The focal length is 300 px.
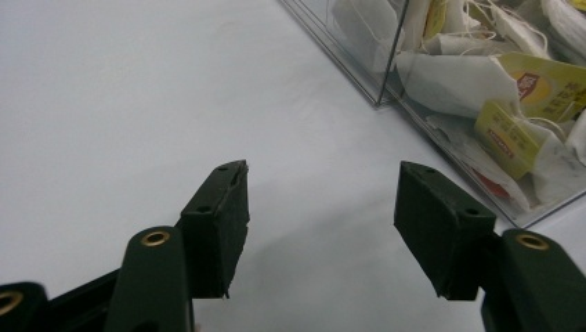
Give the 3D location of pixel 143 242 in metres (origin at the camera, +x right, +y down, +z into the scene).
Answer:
(-0.031, 0.016, 0.061)

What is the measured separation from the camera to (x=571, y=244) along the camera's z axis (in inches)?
4.73

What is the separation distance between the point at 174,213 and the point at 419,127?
128mm

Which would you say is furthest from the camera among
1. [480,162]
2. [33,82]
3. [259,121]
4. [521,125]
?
[33,82]

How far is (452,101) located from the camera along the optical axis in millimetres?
129

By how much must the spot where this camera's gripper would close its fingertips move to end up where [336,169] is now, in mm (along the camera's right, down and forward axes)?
(11, -6, 30)

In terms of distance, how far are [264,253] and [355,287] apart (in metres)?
0.037

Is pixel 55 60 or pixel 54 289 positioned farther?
pixel 55 60

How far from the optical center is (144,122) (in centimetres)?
16.3

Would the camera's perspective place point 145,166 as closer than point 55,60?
Yes

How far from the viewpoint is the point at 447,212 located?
70 millimetres

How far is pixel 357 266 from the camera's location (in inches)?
4.54

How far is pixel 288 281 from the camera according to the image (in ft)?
0.368

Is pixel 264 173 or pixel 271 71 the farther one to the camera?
pixel 271 71

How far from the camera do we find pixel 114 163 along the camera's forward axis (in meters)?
0.146

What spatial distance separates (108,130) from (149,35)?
0.096 m

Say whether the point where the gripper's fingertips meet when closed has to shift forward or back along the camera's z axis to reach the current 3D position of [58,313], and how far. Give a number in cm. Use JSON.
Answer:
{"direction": "back", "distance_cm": 5.9}

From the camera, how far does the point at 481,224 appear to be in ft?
0.213

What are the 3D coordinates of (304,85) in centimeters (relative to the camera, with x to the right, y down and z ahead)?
(0.7, -4.9, 18.1)

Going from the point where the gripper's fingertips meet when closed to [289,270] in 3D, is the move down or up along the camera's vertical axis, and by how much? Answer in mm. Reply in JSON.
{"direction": "down", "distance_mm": 32}

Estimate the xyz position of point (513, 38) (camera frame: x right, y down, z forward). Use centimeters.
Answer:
(8.0, -4.7, 10.9)

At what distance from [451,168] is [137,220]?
14.5cm

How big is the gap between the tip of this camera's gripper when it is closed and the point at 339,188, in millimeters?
26

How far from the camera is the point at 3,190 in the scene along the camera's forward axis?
0.137 meters

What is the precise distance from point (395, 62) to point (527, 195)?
82mm

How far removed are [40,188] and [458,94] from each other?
19.0cm

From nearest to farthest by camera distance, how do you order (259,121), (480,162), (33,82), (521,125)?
(521,125)
(480,162)
(259,121)
(33,82)
